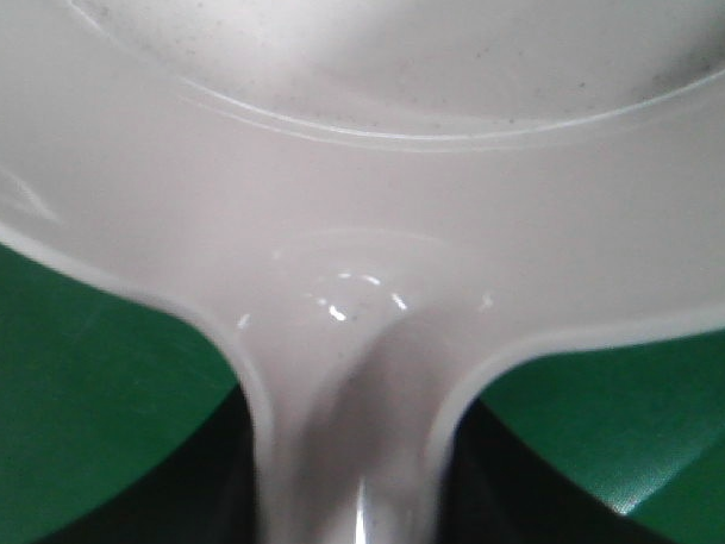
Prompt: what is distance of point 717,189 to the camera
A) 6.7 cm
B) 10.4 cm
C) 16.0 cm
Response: B

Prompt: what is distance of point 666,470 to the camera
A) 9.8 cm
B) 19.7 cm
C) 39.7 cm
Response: B

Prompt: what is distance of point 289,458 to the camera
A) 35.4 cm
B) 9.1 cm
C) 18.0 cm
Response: B

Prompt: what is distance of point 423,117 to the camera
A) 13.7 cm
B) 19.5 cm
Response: A

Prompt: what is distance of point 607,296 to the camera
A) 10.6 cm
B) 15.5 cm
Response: A

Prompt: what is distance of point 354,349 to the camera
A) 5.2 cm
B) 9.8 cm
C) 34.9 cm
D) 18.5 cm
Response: B

